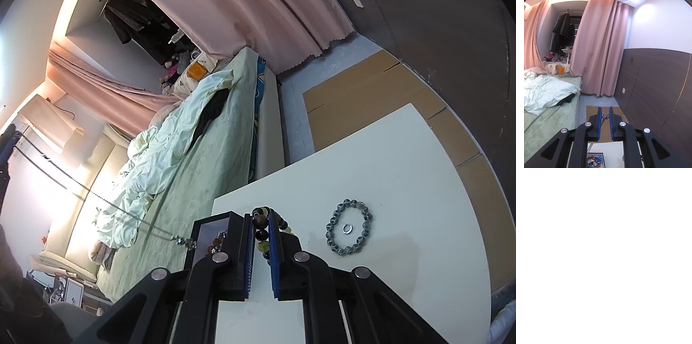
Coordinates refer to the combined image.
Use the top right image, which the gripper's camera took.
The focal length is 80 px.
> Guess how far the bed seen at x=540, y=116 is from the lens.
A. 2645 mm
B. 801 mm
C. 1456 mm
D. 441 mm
D
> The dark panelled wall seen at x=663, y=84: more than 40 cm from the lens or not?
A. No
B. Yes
B
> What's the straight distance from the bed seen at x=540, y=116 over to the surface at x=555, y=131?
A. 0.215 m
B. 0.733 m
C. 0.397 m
A
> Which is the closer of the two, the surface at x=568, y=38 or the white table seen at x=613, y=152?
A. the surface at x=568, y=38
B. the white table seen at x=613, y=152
B
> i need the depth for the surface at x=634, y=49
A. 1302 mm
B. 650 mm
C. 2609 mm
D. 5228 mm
A
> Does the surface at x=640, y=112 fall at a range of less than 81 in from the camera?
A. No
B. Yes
B
